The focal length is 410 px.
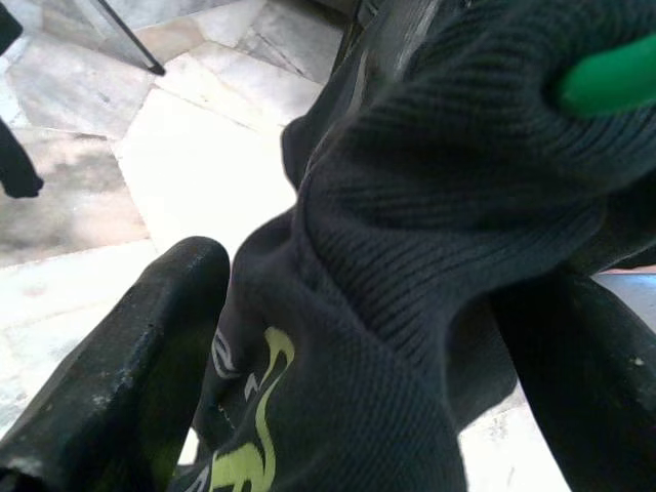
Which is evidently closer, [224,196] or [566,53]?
[566,53]

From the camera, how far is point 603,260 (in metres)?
0.09

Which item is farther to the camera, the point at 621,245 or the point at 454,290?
the point at 621,245

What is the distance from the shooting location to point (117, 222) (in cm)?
84.6

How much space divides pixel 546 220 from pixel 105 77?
46.01 inches

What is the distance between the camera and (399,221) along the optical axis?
60 mm

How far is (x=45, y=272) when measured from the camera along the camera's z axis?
0.78m

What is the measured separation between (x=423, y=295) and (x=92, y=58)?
122.0 centimetres

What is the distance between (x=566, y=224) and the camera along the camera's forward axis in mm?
64

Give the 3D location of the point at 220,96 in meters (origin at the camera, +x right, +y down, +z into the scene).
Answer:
(-0.264, -0.389, 1.039)

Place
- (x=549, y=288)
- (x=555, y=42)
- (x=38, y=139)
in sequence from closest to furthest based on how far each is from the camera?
(x=555, y=42)
(x=549, y=288)
(x=38, y=139)

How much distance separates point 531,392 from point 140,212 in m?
0.90

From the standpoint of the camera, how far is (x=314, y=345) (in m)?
0.06

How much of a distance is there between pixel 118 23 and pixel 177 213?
18.31 inches

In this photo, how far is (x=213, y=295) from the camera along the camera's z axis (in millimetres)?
91

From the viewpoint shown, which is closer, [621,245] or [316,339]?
[316,339]

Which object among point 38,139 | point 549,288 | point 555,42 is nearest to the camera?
point 555,42

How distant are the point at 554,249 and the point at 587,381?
0.02 metres

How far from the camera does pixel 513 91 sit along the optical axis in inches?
2.12

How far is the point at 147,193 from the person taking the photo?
885mm

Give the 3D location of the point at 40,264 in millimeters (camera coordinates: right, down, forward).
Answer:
(-543, 30, 778)

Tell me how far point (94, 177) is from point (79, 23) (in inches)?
19.29

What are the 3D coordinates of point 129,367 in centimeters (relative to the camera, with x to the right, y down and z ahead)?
(-2.7, 1.6, 5.7)
